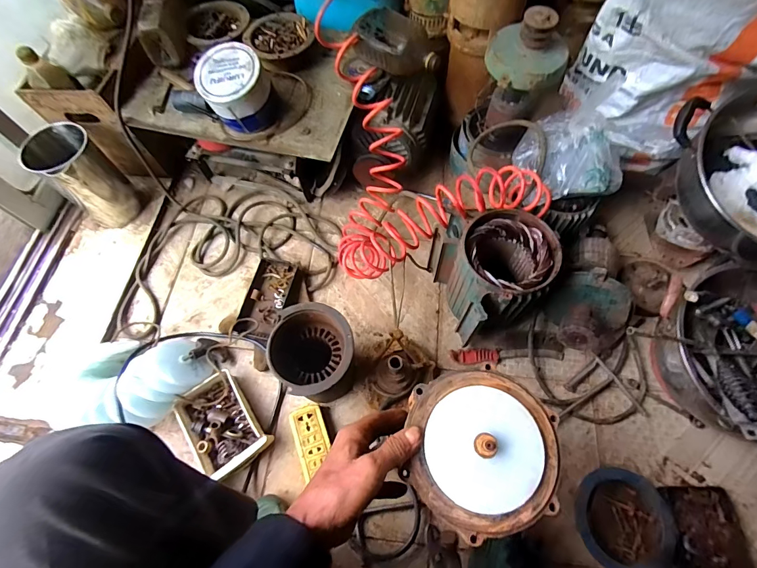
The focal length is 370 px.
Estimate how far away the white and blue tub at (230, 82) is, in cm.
70.9
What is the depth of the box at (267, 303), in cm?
81.3
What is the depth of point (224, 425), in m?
0.682
